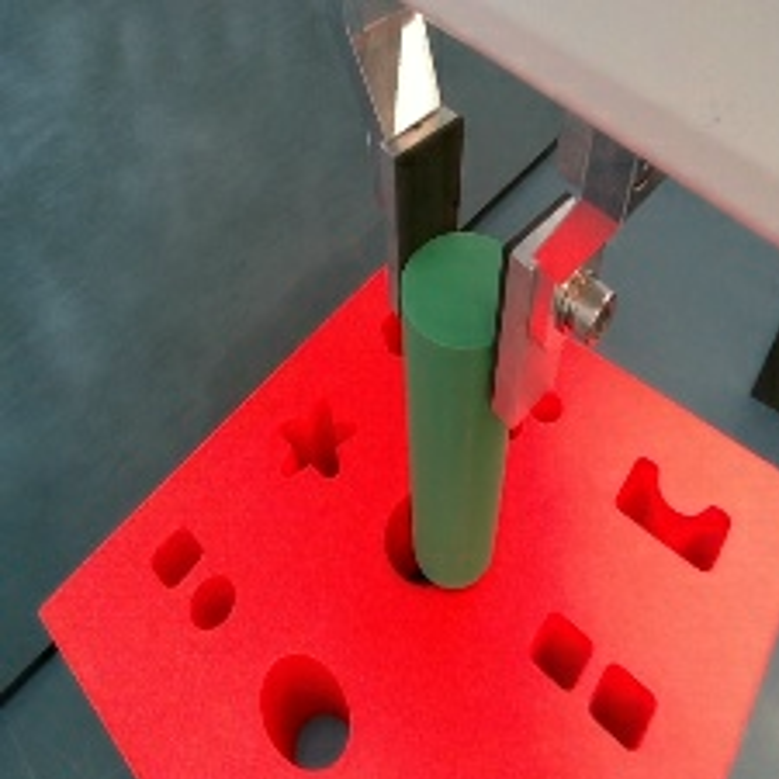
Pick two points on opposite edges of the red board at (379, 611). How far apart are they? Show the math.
Real size ≈ 24.7 cm
Endpoints: (129, 521), (738, 741)
Size in the image = √((738 - 129)² + (741 - 521)²) = 648 px
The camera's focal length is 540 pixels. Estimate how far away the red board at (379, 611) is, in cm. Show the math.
Depth = focal length · real size / size in the image = 540 · 24.7 / 648 = 20.6 cm
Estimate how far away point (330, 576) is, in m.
0.22
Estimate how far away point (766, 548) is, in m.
0.21
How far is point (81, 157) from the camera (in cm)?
27.0
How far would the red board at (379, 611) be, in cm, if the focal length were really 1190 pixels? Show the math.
Depth = focal length · real size / size in the image = 1190 · 24.7 / 648 = 45.4 cm
